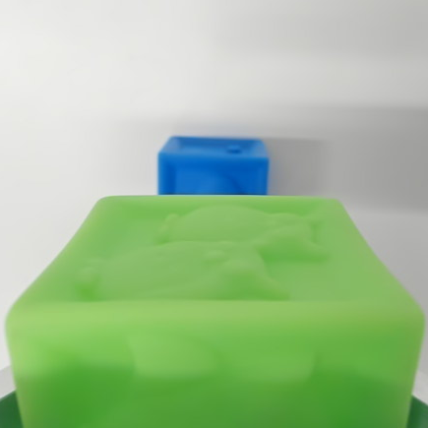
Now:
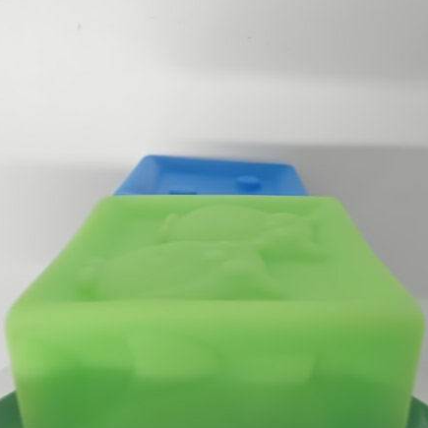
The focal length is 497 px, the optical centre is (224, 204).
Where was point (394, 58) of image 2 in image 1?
[319, 72]
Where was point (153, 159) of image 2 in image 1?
[176, 138]
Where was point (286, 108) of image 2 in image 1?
[256, 105]
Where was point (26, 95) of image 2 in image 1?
[99, 102]
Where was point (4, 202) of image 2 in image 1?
[85, 168]
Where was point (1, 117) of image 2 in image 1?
[84, 115]
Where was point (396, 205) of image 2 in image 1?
[327, 163]
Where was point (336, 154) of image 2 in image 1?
[288, 132]
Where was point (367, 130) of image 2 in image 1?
[306, 116]
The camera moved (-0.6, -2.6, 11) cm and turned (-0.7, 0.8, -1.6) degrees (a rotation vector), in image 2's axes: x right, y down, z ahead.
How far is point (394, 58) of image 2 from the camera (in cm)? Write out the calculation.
In image 1: (319, 72)
Lens distortion: small
Corrected for the turn = (319, 72) rotated by (0.7, -0.8, 1.6) degrees = (316, 68)
Shift in x = 316 − 394 = -78 px
Pixels from centre = 316 − 224 = 92 px
Depth = (focal length × move right − pixels from centre × move ahead) ÷ shift = (497 × (-0.6) − 92 × 11) ÷ (-78) = (-298.2 − 1012) ÷ (-78) = -1310.2 ÷ (-78) = 16.8 cm
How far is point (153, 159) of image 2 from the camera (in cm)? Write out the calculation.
In image 1: (176, 138)
Lens distortion: small
Corrected for the turn = (176, 138) rotated by (0.7, -0.8, 1.6) degrees = (171, 130)
Shift in y = 130 − 159 = -29 px
Pixels from centre = 130 − 204 = -74 px
Depth = (focal length × move down − pixels from centre × move ahead) ÷ shift = (497 × (-2.6) − (-74) × 11) ÷ (-29) = (-1292.2 − (-814)) ÷ (-29) = -478.2 ÷ (-29) = 16.5 cm
